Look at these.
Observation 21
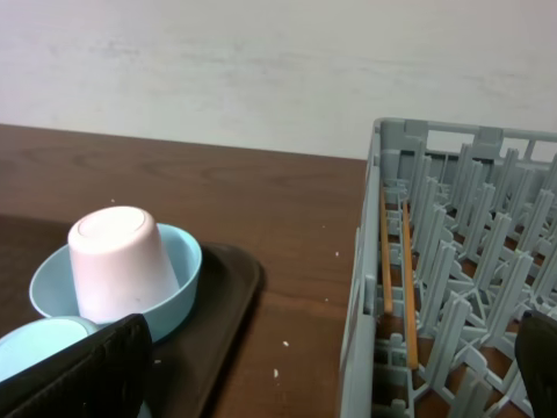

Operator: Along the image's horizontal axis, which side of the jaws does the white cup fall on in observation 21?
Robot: left
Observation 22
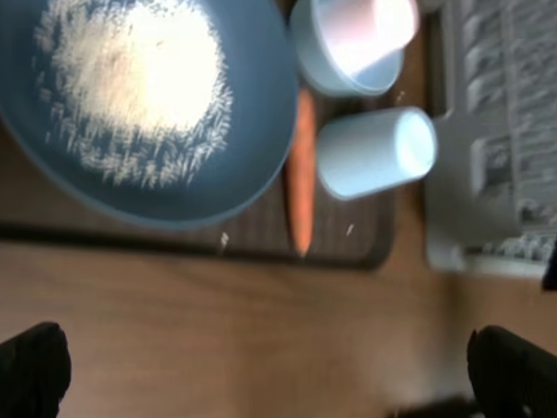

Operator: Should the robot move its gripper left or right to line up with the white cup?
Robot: right
